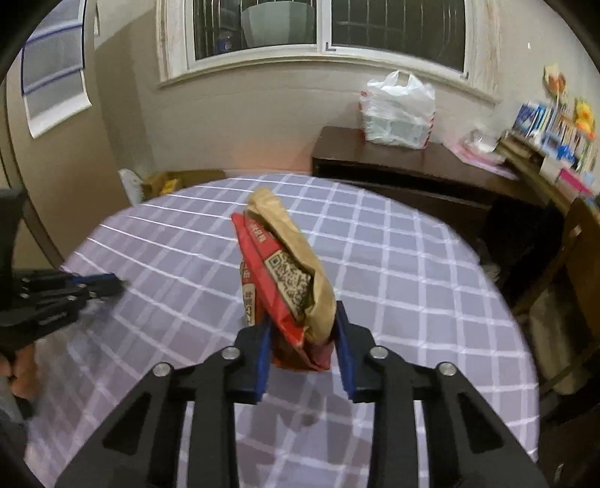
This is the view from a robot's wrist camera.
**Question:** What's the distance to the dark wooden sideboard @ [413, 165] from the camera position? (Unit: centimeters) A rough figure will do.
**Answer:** 55 cm

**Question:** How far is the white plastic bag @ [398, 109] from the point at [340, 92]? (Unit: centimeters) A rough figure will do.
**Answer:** 29 cm

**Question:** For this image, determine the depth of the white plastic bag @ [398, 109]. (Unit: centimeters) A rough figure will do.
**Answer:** 58 cm

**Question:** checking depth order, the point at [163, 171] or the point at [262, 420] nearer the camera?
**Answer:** the point at [262, 420]

